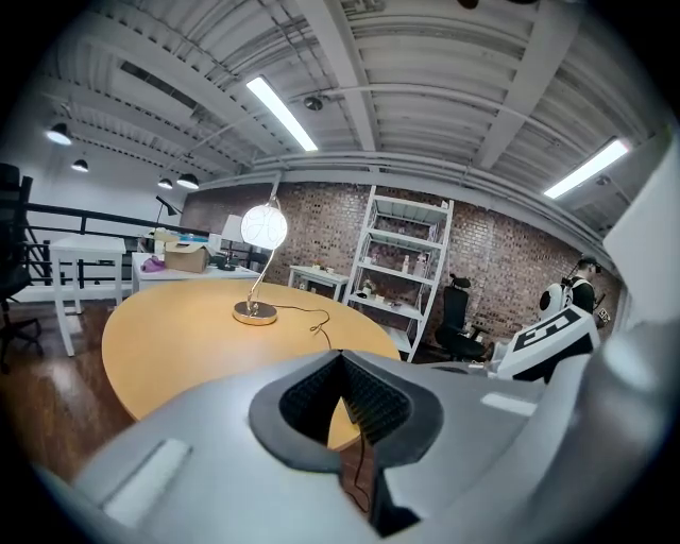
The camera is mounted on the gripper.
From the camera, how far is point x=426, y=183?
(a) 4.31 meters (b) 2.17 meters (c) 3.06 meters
(b)
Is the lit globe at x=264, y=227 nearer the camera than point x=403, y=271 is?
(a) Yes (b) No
(a)
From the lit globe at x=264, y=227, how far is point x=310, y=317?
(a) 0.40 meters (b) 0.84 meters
(a)
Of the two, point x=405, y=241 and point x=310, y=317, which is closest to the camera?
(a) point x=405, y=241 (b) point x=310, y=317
(b)
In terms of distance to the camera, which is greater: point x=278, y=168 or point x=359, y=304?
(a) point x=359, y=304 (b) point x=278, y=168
(b)
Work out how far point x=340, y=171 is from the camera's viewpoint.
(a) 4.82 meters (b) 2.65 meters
(b)
